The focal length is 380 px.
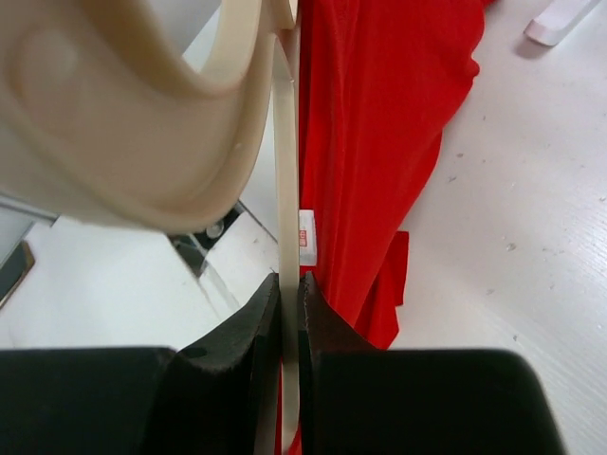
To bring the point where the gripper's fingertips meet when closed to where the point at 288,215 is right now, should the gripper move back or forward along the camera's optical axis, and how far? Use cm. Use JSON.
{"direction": "back", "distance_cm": 2.3}

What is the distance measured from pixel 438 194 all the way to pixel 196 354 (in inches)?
14.22

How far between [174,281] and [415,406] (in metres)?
0.552

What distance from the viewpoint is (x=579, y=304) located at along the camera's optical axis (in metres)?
0.312

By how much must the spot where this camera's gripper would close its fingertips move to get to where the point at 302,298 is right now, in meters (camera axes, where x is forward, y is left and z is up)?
(-0.035, -0.004, -0.001)

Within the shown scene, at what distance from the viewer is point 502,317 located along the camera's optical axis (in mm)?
336

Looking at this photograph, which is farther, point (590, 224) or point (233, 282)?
point (233, 282)

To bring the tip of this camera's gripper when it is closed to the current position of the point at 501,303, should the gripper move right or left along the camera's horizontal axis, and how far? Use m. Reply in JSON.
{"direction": "right", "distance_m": 0.184}

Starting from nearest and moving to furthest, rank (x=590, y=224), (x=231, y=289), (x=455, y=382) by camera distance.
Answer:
(x=455, y=382) < (x=590, y=224) < (x=231, y=289)

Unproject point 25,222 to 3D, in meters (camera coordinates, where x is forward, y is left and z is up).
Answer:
(0.756, 0.572, 0.016)

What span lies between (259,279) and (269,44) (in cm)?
38.6

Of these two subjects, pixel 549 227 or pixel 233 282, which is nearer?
pixel 549 227

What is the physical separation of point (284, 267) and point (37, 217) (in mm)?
789

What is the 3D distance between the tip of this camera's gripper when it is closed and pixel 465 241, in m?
0.273

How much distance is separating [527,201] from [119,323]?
1.873ft

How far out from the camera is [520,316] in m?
0.330

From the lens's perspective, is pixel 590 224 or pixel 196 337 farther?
pixel 196 337

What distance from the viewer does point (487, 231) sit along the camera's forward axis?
361 millimetres

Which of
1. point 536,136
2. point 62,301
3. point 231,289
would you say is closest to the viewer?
point 536,136

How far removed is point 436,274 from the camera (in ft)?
1.222

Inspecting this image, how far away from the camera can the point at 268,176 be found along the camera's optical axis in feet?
1.659

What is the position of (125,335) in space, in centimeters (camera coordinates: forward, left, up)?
(56.3, 27.2, -15.9)

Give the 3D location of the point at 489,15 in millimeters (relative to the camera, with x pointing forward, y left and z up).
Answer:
(415, -207, 241)

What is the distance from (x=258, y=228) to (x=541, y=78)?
35.5cm

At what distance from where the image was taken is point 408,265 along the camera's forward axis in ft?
1.273

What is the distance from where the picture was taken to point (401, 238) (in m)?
0.384

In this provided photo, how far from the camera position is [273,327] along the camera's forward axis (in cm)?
9.1
